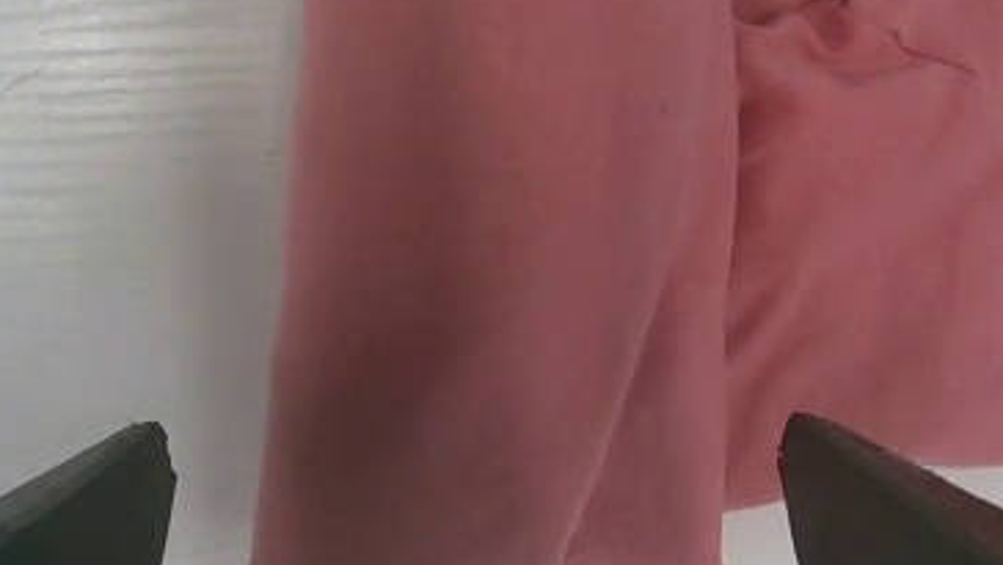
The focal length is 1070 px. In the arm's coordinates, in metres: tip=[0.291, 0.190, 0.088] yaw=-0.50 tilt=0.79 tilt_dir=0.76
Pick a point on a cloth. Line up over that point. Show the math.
Cloth: pixel (830, 34)
Going straight down, the gripper lands at: (477, 446)
Error right in the image ≈ 0.092 m
Error up in the image ≈ 0.066 m
Image right, in the arm's axes = (cos(yaw), sin(yaw)) = (cos(-0.50), sin(-0.50)) = (0.878, -0.479)
Image up, in the arm's axes = (-sin(yaw), cos(yaw)) = (0.479, 0.878)
Move = error right * image right + error up * image up = 0.092 * (0.878, -0.479) + 0.066 * (0.479, 0.878) = (0.112, 0.014) m
Goal = tip + move = (0.291, 0.190) + (0.112, 0.014) = (0.403, 0.204) m
Length of the move = sqrt(0.112^2 + 0.014^2) = 0.113 m
Lined up before the move (within 0.02 m)? 0.113 >= 0.02, so no
